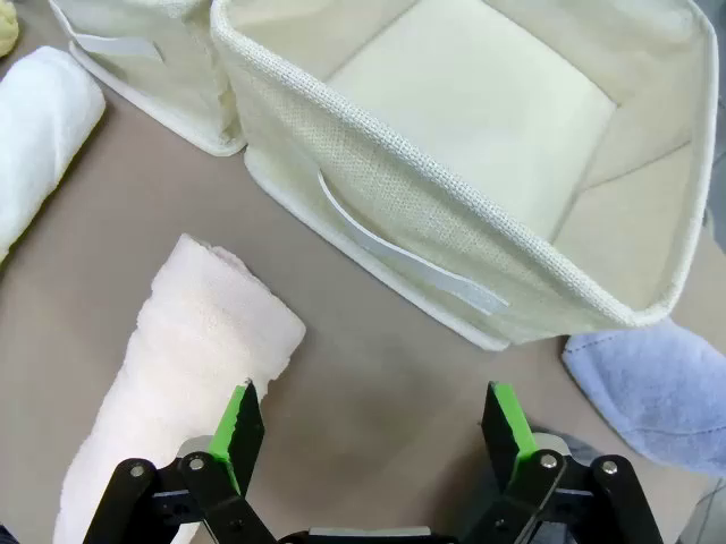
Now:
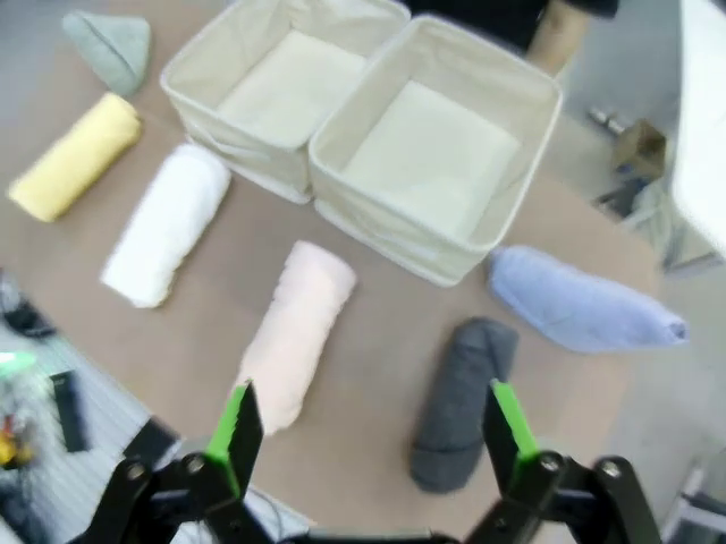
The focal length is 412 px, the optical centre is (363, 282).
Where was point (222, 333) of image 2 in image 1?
[65, 393]
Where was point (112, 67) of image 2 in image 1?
out of view
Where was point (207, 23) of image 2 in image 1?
out of view
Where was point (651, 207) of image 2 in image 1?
hidden
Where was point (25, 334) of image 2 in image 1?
out of view
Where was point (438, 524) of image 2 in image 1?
out of view
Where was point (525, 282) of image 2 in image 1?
[639, 358]
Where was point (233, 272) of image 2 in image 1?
[85, 281]
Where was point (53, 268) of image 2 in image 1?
out of view
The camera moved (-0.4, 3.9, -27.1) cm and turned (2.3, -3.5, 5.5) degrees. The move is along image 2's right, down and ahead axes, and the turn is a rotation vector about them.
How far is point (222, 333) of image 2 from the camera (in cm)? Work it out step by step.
In image 1: (65, 393)
Lens distortion: too large to triangulate
Depth ≈ 50.3 cm
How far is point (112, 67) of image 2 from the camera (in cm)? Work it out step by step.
In image 1: out of view, so can't triangulate
Depth ≈ 48.9 cm
